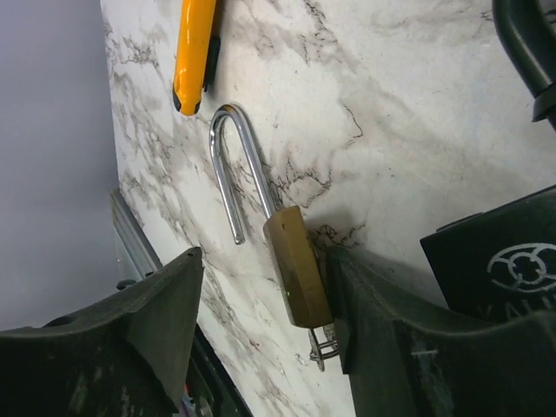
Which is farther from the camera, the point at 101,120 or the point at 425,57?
the point at 101,120

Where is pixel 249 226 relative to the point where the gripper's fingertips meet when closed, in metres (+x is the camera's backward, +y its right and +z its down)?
(-0.063, -0.013, -0.010)

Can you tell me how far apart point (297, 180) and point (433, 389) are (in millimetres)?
116

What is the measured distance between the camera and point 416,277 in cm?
12.2

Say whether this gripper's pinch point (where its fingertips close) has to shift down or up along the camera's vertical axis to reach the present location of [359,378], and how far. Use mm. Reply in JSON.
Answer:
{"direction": "down", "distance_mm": 31}

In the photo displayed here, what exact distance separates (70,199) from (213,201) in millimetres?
399

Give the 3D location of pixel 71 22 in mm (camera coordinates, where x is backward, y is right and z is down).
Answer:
(-416, -259, -234)

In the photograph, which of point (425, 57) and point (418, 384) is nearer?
point (418, 384)

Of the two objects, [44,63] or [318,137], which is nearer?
[318,137]

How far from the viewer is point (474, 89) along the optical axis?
9.3 cm

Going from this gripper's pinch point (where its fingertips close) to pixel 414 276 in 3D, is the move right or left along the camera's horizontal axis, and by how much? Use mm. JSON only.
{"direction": "right", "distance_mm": 54}

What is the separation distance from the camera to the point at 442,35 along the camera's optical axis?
0.319ft

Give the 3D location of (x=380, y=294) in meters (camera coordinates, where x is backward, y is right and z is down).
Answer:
(-0.091, 0.027, 0.023)

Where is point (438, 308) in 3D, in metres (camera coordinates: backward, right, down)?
(-0.081, 0.038, 0.023)

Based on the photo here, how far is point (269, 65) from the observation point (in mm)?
163

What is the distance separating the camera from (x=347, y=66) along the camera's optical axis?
0.13 m

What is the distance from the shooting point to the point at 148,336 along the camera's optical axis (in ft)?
0.29

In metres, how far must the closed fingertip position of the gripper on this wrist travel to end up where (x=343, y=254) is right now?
0.04

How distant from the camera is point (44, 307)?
1.969ft

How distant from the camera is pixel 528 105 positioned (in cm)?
8.4

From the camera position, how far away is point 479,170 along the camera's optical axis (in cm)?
9.7

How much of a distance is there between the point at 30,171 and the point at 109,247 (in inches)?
7.44

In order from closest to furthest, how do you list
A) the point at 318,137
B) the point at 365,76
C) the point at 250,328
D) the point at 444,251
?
the point at 444,251, the point at 365,76, the point at 318,137, the point at 250,328

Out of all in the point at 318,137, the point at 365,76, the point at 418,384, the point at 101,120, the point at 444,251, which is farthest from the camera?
the point at 101,120

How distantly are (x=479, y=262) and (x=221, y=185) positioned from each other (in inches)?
6.75

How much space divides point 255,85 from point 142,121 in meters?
0.22
